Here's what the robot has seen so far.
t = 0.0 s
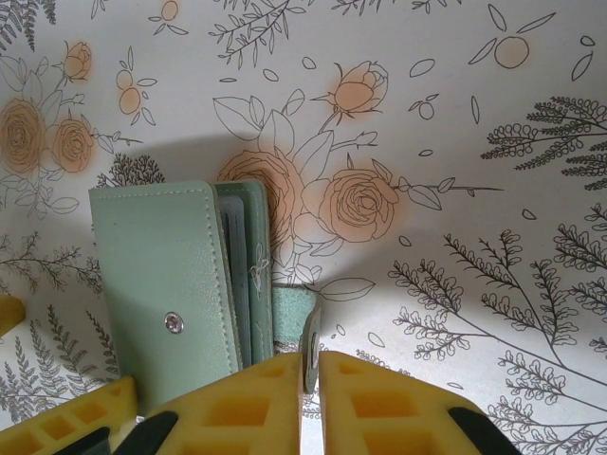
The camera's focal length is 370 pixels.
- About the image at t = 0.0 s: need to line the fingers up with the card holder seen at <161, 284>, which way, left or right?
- Left
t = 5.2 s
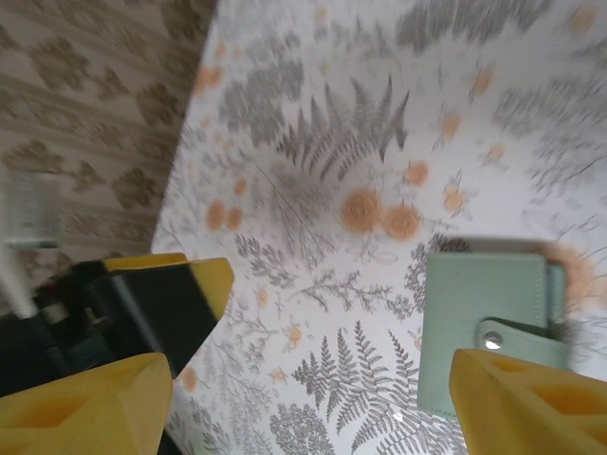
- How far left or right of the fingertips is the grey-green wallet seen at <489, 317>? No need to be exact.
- Right 109mm
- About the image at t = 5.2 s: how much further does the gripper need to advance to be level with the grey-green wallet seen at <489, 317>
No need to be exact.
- 107mm
